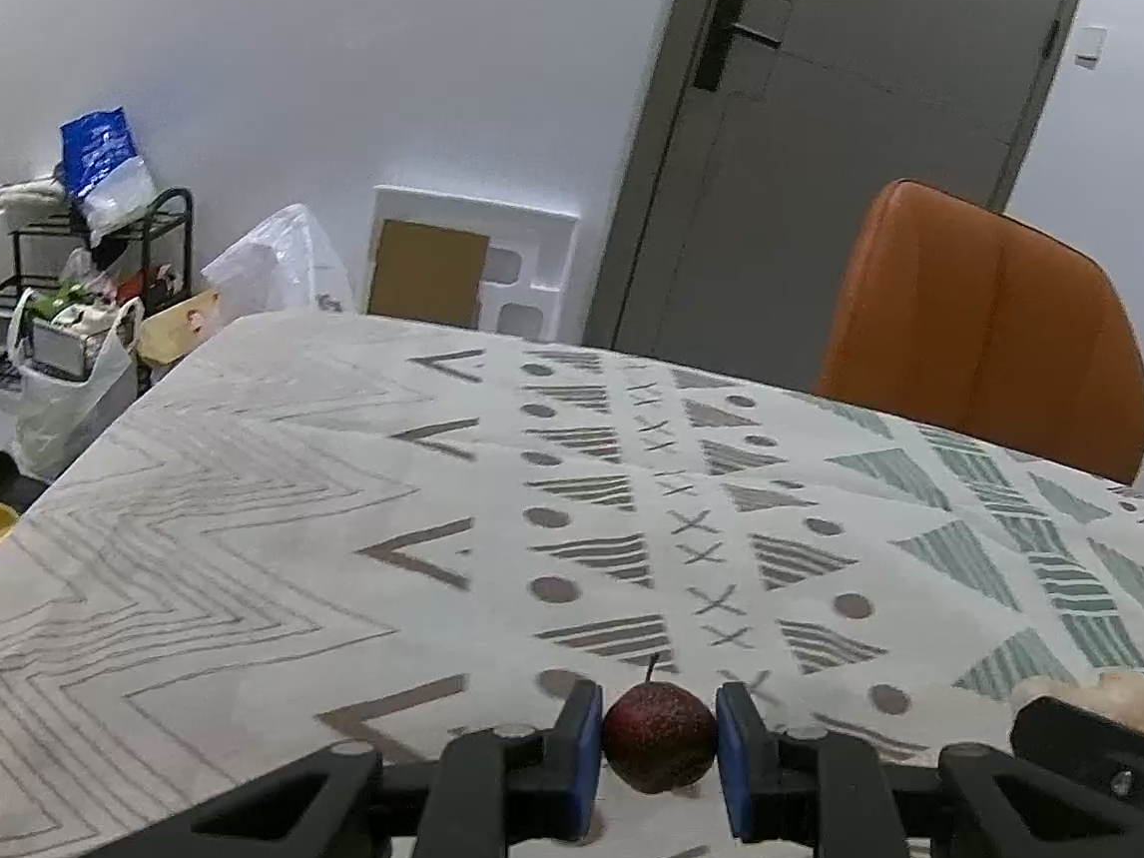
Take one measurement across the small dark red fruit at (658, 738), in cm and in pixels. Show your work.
Physical size ≈ 1.9 cm
Opposite edges: (621, 776), (698, 699)
Size in pixels = √((698 − 621)² + (776 − 699)²) = 109 px
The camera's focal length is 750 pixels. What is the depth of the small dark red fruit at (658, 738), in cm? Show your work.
Distance from the camera = focal length × physical size / size in pixels = 750 × 1.9 / 109 = 13.1 cm
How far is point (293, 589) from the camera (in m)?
0.22
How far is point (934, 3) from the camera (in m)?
1.22
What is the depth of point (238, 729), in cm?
17.4
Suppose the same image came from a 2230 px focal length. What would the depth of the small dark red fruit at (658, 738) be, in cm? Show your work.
Distance from the camera = focal length × physical size / size in pixels = 2230 × 1.9 / 109 = 38.9 cm
